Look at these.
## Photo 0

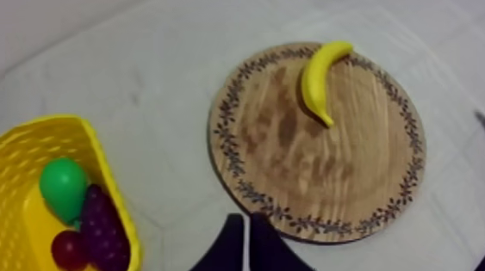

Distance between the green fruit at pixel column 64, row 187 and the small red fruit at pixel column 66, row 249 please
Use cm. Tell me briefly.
7.2 cm

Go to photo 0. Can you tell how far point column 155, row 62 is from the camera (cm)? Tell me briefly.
Maybe 52.5 cm.

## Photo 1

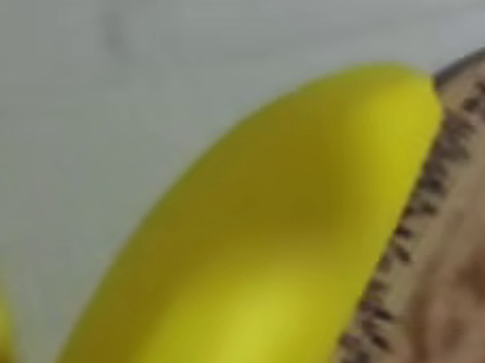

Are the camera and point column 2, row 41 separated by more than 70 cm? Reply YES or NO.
NO

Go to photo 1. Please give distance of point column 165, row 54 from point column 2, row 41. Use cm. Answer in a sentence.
It comes to 6.7 cm.

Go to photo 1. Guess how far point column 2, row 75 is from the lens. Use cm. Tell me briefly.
Looks like 32.5 cm.

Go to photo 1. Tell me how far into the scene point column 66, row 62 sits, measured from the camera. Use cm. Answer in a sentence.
That's 33.2 cm.

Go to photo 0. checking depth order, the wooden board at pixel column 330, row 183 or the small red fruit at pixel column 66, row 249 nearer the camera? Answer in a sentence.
The nearer one is the small red fruit.

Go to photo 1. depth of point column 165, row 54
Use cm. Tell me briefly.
Estimated at 34.3 cm.

